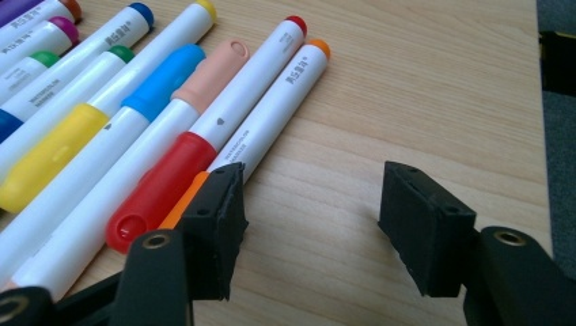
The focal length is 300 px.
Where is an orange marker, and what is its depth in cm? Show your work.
Pixel: (272, 114)
Edges: (237, 130), (264, 152)
Apparent span = sqrt((264 - 237)^2 + (152 - 130)^2) = 35 px
Actual span: about 1.5 cm
Depth = focal length * actual span / apparent span = 300 * 1.5 / 35 = 12.9 cm
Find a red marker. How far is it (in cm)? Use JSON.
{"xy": [205, 151], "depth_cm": 11.4}
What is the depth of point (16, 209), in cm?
10.6
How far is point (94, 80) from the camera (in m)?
0.13
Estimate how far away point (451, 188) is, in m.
0.12
